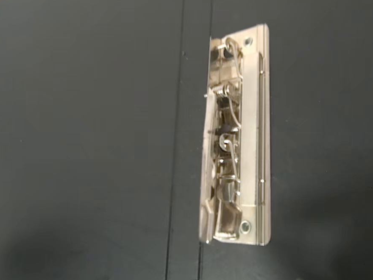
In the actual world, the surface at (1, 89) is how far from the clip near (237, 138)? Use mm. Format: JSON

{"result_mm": 249}

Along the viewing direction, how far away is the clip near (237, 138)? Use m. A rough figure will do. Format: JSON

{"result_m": 0.14}

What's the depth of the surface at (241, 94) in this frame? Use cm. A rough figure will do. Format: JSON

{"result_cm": 14}

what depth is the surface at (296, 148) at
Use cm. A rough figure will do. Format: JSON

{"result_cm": 12}

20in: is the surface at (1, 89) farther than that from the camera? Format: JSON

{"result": false}

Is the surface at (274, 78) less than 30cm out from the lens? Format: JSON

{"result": true}

